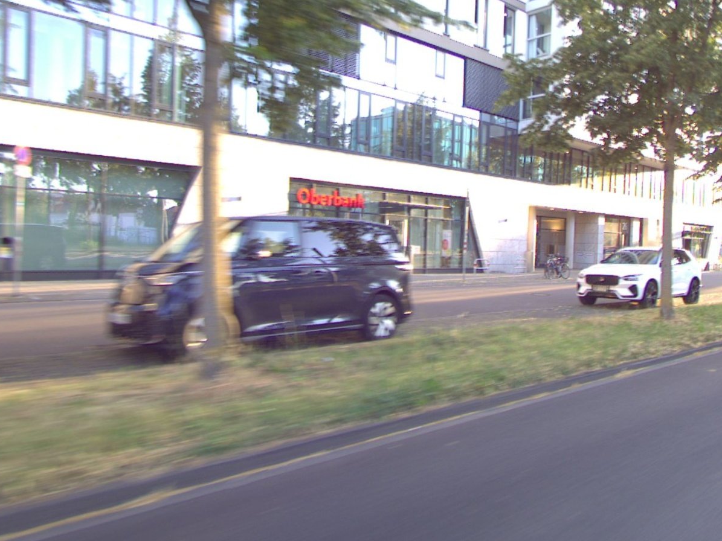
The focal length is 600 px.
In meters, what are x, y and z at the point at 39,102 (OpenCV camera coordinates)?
(-8.83, -4.46, 16.19)

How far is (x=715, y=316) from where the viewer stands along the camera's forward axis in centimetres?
1252

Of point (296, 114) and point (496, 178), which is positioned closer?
point (296, 114)

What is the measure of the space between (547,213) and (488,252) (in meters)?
9.60

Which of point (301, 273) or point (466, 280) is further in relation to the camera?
point (466, 280)

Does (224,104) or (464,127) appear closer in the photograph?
(224,104)

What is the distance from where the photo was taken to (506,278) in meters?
24.4

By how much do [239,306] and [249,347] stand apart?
3.38ft

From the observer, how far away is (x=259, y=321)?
25.9 feet

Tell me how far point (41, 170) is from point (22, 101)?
6.23ft

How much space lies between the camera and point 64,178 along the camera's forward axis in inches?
673

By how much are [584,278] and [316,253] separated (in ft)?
33.9

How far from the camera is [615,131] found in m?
13.4

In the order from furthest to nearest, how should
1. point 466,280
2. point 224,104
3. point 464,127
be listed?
point 464,127 > point 466,280 > point 224,104

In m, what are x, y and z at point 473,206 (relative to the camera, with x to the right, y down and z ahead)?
(5.34, -2.91, 28.33)

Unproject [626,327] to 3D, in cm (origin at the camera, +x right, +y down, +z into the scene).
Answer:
(449, 92, 1026)

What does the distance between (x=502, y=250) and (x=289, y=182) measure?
42.6 ft

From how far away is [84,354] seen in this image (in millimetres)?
7702

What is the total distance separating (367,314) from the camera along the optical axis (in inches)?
363

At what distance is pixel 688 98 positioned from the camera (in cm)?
1130

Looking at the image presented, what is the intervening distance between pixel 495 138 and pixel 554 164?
877cm

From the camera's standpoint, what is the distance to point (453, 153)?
2751cm

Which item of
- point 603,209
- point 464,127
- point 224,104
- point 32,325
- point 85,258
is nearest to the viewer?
point 224,104
